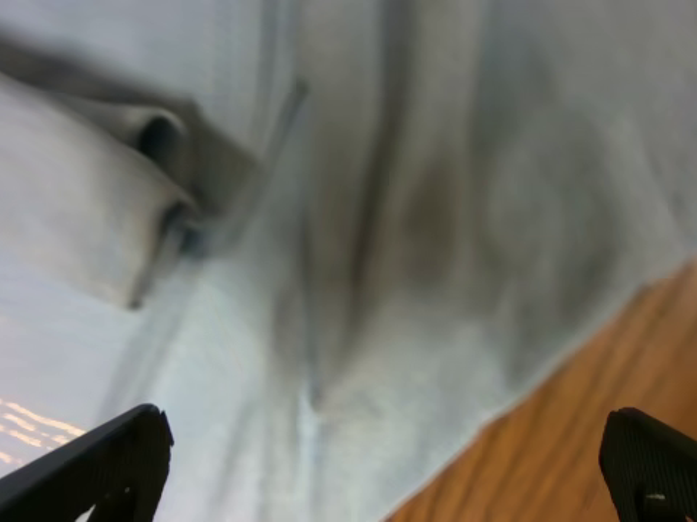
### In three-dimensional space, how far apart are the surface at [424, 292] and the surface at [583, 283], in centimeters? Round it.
About 4 centimeters

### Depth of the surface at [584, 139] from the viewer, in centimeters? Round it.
About 11 centimeters

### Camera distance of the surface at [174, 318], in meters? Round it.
About 0.15 meters

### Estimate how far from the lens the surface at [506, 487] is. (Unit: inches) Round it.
About 7 inches

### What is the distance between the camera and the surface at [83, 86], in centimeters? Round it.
About 12 centimeters

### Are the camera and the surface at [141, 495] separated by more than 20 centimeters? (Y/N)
N

